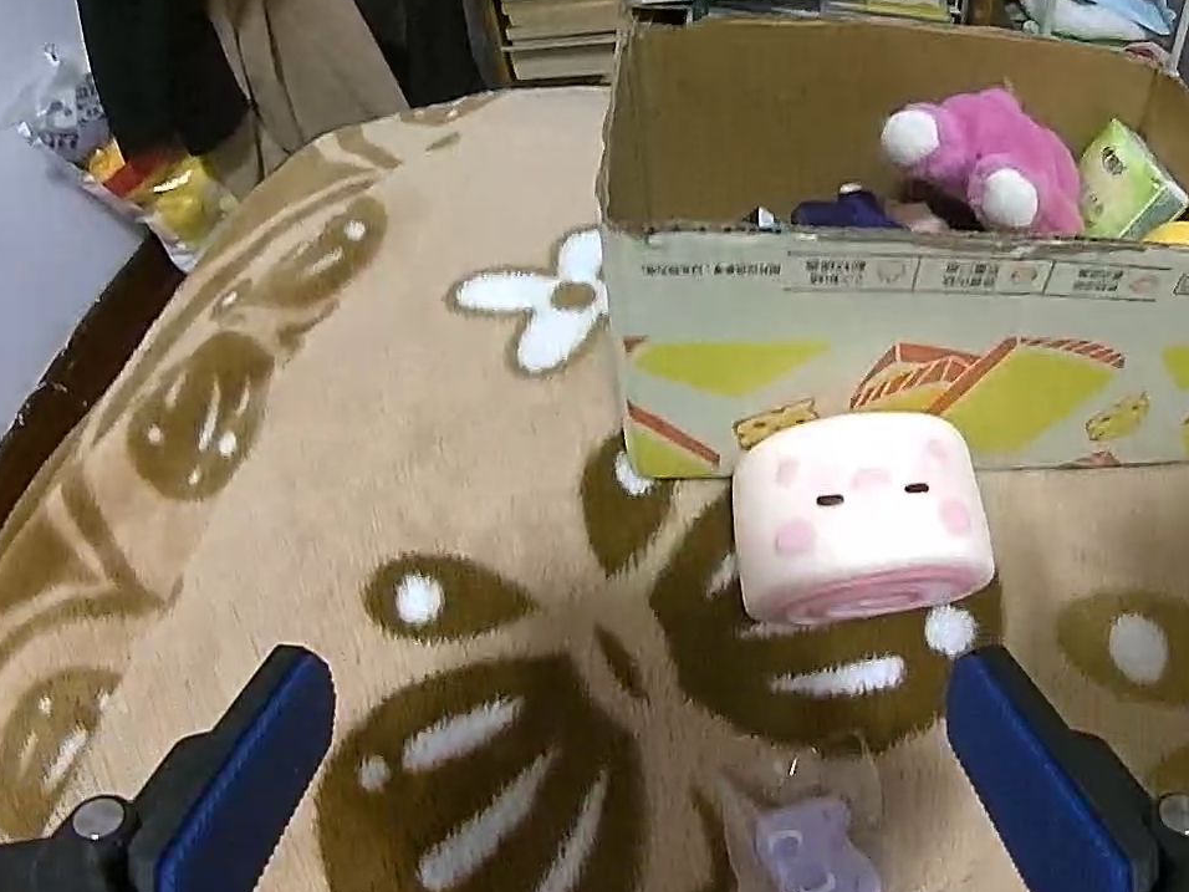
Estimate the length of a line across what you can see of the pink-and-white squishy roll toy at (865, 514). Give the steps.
True size ≈ 7.7 cm
Edge pixels: (734, 536), (981, 496)
Apparent size = √((981 - 734)² + (536 - 496)²) = 250 px
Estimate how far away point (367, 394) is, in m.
0.318
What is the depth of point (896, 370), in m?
0.222
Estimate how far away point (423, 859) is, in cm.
20.5
